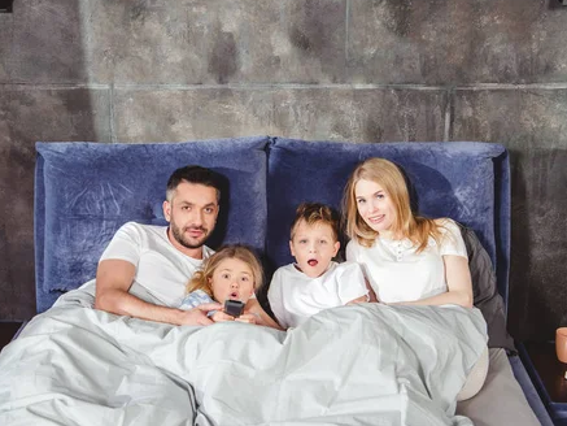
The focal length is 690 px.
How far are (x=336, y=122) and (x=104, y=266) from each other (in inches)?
42.0

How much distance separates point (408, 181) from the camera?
7.74ft

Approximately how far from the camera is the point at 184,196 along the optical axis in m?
2.28

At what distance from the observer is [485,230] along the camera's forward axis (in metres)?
2.39

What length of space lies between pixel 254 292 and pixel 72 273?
650 millimetres

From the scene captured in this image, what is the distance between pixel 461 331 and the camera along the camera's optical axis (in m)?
1.91

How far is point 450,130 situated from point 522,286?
2.42ft

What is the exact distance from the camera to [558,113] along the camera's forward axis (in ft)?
8.80

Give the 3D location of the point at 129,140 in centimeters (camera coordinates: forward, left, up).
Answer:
(276, 62, 29)

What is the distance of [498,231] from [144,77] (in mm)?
1472

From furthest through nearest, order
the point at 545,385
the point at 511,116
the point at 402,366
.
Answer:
the point at 511,116, the point at 545,385, the point at 402,366

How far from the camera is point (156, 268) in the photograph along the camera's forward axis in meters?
2.31

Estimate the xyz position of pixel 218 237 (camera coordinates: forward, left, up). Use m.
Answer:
(2.42, 0.23, -0.08)

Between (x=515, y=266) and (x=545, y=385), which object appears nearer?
(x=545, y=385)

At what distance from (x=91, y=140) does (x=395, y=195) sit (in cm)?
126

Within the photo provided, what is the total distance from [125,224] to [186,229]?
234 millimetres

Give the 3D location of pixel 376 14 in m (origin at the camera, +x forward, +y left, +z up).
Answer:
(2.62, -0.36, 0.75)

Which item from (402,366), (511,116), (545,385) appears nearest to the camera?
(402,366)

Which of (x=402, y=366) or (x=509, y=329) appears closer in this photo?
(x=402, y=366)

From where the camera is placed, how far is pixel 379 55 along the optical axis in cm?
266

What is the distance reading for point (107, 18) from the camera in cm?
265

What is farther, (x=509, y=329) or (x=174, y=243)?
(x=509, y=329)

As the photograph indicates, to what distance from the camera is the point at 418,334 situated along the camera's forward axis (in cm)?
184
